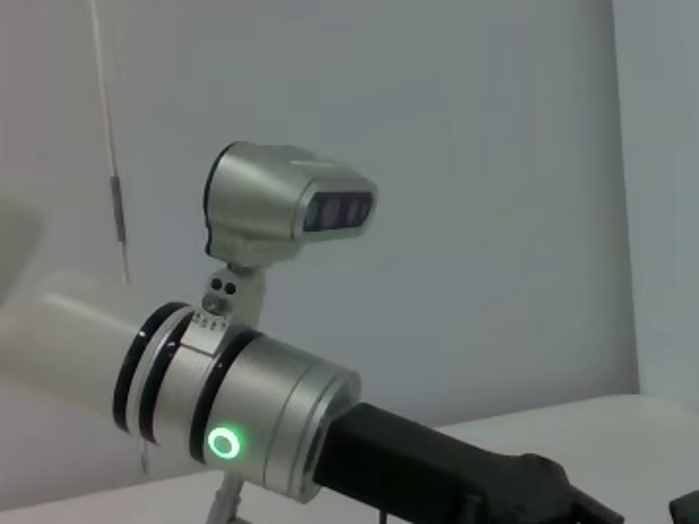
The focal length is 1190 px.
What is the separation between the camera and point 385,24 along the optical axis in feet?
2.758

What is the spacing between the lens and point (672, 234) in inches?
33.18

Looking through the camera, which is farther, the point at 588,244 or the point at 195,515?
the point at 588,244

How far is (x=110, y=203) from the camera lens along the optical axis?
31.77 inches

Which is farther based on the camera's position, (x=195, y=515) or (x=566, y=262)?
(x=566, y=262)

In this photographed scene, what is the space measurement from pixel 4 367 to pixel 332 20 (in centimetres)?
43.8

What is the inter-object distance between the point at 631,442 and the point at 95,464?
36.5cm

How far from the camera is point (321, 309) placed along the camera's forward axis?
2.844ft

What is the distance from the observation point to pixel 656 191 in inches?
33.66

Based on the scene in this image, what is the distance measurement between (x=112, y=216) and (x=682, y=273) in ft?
1.306

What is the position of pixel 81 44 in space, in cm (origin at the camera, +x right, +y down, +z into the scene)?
(-17.0, -13.9, 77.8)

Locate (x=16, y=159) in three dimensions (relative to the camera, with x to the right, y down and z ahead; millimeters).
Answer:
(-211, -65, 784)

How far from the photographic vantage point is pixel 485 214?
2.941 ft

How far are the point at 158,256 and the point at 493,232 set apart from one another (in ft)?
0.828

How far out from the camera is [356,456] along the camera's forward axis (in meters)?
0.449

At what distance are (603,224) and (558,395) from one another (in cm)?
14.2

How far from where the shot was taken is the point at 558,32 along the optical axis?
2.919 feet

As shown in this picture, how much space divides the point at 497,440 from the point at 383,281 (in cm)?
14.3

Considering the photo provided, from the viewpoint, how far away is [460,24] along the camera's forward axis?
2.825 ft

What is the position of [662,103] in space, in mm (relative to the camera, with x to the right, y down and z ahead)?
(223, -114, 833)
